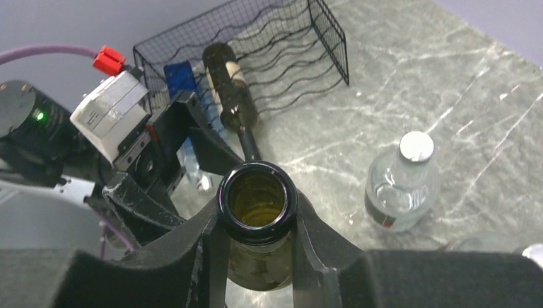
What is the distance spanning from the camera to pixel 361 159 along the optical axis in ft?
1.85

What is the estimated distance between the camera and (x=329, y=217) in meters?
0.54

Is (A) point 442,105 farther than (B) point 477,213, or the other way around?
(A) point 442,105

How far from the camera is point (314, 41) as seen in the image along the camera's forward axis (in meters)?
0.70

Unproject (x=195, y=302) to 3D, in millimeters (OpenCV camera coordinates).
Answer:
(-18, 35, 72)

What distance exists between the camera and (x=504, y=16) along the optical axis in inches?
22.01

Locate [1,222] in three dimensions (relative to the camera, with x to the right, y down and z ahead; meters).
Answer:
(-0.631, 0.160, 0.710)

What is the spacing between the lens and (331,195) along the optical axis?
0.55m

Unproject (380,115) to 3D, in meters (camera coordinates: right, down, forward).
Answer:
(0.211, -0.075, 0.592)

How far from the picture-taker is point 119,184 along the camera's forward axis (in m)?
0.23

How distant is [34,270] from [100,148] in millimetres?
244

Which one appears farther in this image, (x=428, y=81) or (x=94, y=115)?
(x=428, y=81)

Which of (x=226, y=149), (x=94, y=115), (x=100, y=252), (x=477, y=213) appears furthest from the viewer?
(x=100, y=252)

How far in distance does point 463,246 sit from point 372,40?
473mm

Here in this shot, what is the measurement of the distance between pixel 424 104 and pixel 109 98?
1.784ft

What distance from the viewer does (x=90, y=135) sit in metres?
0.24

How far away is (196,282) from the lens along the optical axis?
2.91 inches

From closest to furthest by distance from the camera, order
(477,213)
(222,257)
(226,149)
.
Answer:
(222,257) → (226,149) → (477,213)

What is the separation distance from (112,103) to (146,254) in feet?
0.64

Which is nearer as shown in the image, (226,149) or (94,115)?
(94,115)

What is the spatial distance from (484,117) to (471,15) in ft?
0.75

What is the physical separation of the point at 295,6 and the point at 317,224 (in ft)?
2.54

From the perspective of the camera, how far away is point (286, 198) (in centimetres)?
10.7
